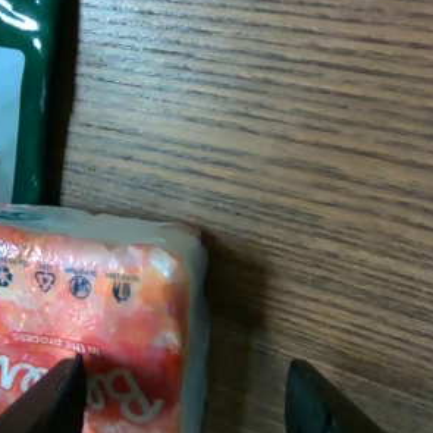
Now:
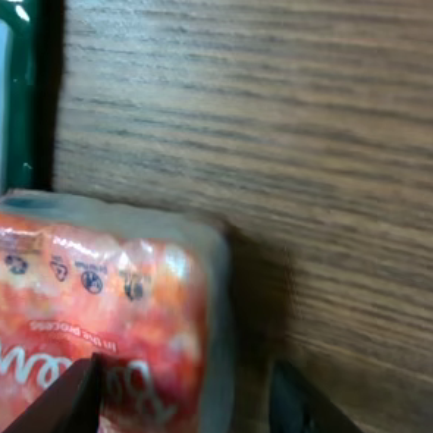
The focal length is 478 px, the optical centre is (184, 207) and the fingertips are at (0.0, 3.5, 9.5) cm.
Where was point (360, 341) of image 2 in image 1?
[338, 356]
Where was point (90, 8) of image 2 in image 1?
[102, 42]
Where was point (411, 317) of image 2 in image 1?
[385, 337]
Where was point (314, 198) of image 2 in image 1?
[301, 227]
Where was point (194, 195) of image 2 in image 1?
[192, 219]
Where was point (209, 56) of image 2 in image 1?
[210, 94]
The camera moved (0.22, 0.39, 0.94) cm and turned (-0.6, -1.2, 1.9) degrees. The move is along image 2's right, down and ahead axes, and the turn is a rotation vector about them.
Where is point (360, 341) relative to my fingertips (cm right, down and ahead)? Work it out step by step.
Match in image 1: (338, 356)
Lens distortion: small
Corrected for the turn = (338, 356) rotated by (0.6, 1.2, -1.9) degrees = (353, 346)
Disparity in x = 353 - 360 = -7 px, too small to triangulate
Depth by eye ≈ 9.5 cm
Right of the camera = (x - centre x) * depth / focal length = (360 - 184) * 9.5 / 478 = 3.5 cm
Down from the camera = (y - centre y) * depth / focal length = (341 - 207) * 9.5 / 478 = 2.7 cm
Offset = (right, down, depth) - fingertips = (3.5, 2.7, 9.5) - (0.0, 3.5, 9.5) = (3.5, -0.8, 0.0) cm
Is that point where the fingertips would close? maybe
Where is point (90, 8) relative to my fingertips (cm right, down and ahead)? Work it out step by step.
Match in image 1: (102, 42)
Lens distortion: small
Corrected for the turn = (102, 42) rotated by (0.6, 1.2, -1.9) degrees = (106, 40)
Disparity in y = 40 - 8 = 32 px
Pixels from centre = 40 - 207 = -167 px
Depth = (focal length * move down - pixels from centre * move ahead) / disparity = (478 * 0.39 - (-167) * 0.94) / 32 = (186.42 - (-156.98)) / 32 = 343.4 / 32 = 10.7 cm
Right of the camera = (x - centre x) * depth / focal length = (90 - 184) * 10.7 / 478 = -2.1 cm
Down from the camera = (y - centre y) * depth / focal length = (8 - 207) * 10.7 / 478 = -4.5 cm
Offset = (right, down, depth) - fingertips = (-2.1, -4.5, 10.7) - (0.0, 3.5, 9.5) = (-2.1, -8.0, 1.2) cm
Is that point where the fingertips would close? no
